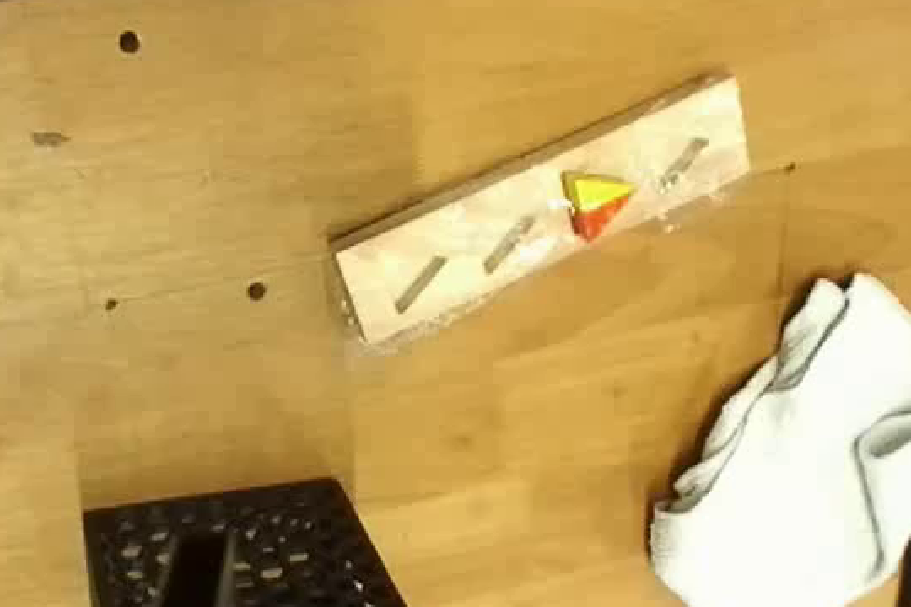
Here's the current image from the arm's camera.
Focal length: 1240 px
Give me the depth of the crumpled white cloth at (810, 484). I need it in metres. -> I'd say 0.736 m.
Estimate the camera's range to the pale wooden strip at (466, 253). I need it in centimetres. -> It's roughly 59.9 cm from the lens.
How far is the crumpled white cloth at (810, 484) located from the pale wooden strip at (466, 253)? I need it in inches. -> Roughly 11.2 in.
